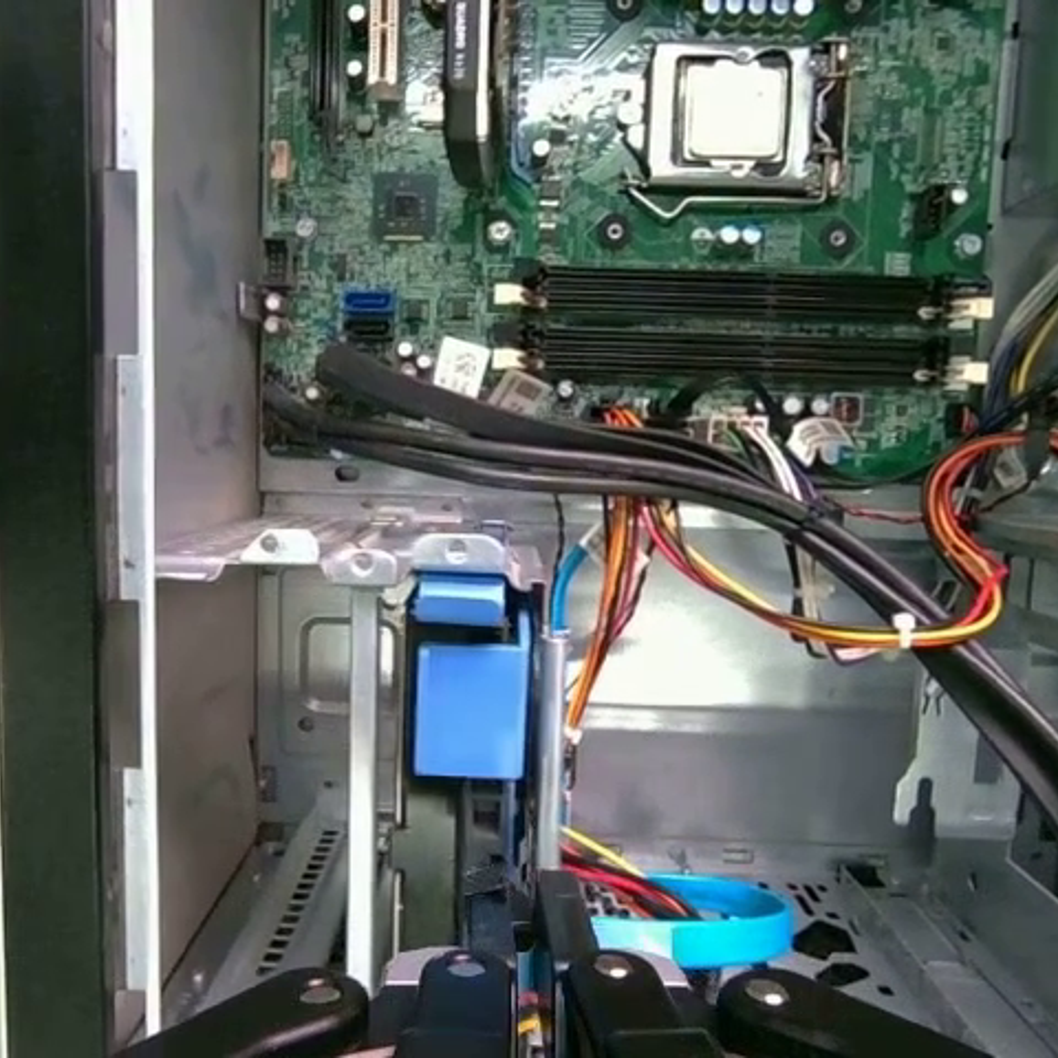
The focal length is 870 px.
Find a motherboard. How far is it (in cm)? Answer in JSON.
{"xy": [699, 210], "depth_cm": 29.5}
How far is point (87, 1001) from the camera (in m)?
0.16
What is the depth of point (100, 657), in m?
0.16
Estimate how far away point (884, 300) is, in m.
0.29
